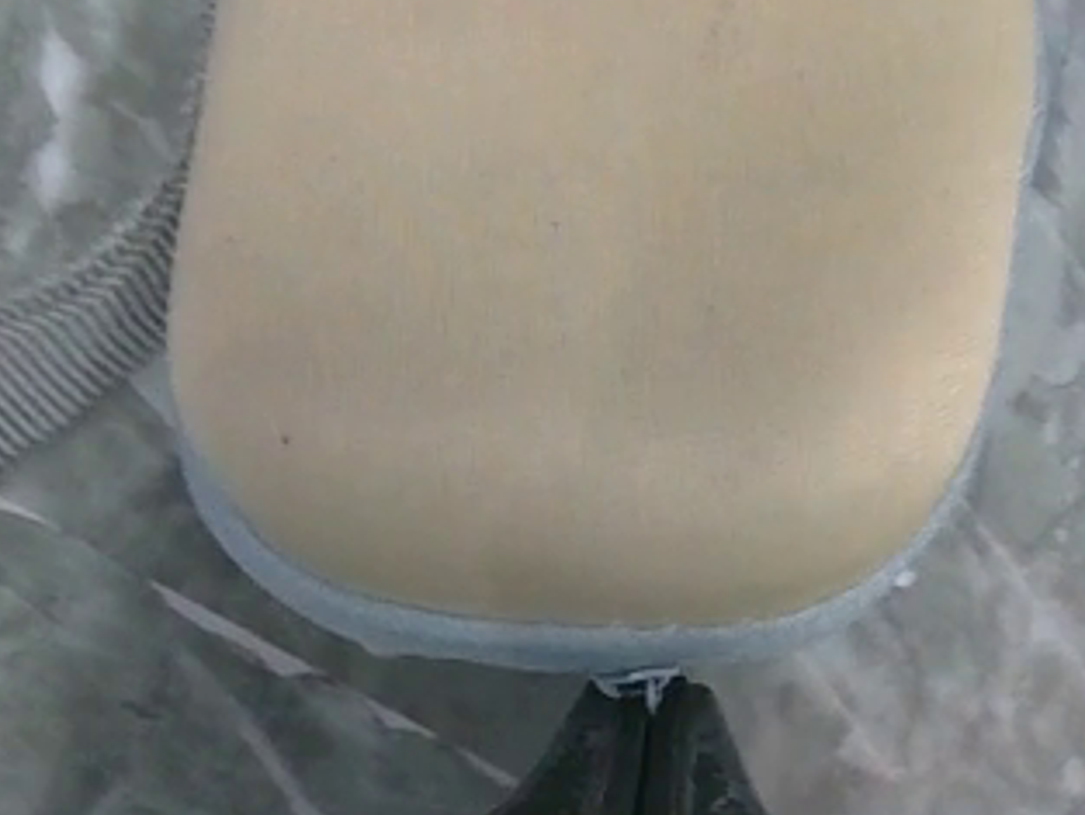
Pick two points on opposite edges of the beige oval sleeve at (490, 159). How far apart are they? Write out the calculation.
True size: about 6.7 cm
Opposite edges: (195, 159), (1020, 159)
Size in the image = 1020 - 195 = 825 px
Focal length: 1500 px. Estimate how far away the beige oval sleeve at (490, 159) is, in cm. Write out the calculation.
Distance = focal length * true size / size in the image = 1500 * 6.7 / 825 = 12.2 cm
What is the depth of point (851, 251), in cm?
11.9
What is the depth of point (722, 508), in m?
0.118
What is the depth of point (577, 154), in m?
0.117
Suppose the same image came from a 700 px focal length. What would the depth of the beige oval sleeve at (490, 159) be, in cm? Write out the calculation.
Distance = focal length * true size / size in the image = 700 * 6.7 / 825 = 5.7 cm
